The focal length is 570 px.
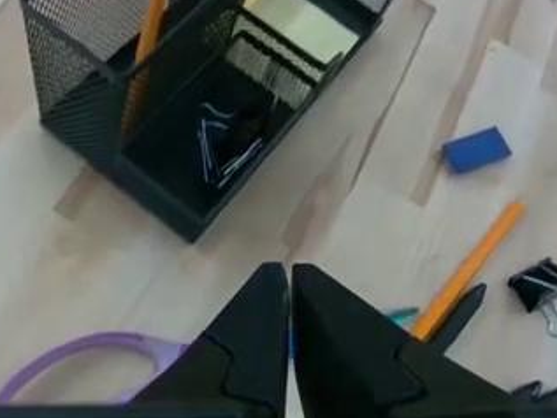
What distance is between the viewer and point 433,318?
0.309 m

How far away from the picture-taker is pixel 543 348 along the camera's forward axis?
32.4 cm

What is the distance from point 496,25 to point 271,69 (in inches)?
7.68

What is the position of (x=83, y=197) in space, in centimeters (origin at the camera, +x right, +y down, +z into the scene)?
(-10.0, -0.6, 28.5)

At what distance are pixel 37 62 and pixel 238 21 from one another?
11.3 centimetres

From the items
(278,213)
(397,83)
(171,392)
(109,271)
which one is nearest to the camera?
(171,392)

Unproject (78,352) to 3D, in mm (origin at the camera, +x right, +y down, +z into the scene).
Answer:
(-92, 66, 257)

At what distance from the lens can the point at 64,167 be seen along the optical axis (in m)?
0.288

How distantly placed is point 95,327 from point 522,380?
0.223m

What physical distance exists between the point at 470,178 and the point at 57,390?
0.260m

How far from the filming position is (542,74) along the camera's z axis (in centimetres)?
41.0

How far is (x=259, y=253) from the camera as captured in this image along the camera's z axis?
0.985 feet

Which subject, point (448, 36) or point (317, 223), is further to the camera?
point (448, 36)

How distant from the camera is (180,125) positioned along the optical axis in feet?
1.011

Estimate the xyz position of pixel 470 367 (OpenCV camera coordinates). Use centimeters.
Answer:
(9.9, 8.3, 30.8)

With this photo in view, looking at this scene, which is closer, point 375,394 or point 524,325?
point 375,394

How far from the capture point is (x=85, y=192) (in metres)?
0.286

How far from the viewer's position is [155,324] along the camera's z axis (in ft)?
0.892

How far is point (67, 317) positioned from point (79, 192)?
0.210 feet

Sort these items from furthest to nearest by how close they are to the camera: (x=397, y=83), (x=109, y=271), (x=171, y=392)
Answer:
(x=397, y=83)
(x=109, y=271)
(x=171, y=392)

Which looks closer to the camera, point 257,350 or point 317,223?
point 257,350

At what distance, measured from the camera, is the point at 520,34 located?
421 mm

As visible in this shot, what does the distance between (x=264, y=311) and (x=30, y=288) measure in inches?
8.39
